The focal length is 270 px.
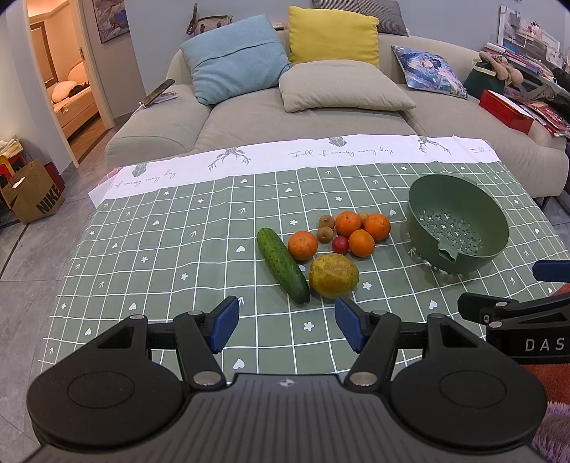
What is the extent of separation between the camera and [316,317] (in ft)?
1.143

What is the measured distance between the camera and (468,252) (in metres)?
0.396

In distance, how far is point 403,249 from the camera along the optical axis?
0.414m

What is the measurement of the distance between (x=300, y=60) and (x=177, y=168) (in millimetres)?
780

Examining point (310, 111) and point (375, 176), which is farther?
point (310, 111)

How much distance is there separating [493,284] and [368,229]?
247 millimetres

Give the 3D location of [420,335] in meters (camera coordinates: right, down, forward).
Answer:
(0.050, 0.037, 0.087)

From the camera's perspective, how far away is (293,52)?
0.989 m

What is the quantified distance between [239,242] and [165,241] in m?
0.149

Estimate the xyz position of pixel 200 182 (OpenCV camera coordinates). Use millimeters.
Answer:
(-200, -128, 584)

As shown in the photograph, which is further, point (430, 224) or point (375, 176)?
point (375, 176)

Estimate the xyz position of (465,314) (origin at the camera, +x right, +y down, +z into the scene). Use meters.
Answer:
(0.118, 0.051, 0.142)

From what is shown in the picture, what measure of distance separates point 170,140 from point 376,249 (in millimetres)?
669

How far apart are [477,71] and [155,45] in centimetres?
174.0

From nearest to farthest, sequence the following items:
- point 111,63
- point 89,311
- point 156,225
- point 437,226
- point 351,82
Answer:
point 89,311 → point 437,226 → point 156,225 → point 351,82 → point 111,63

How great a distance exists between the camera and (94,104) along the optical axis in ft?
8.333

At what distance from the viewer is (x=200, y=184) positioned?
0.581 meters

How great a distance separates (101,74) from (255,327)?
117.03 inches

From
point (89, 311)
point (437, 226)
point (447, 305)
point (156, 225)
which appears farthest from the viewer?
point (156, 225)

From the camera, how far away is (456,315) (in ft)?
1.061

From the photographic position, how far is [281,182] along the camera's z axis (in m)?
0.556

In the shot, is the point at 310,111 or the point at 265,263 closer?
the point at 265,263

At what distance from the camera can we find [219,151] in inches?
26.58
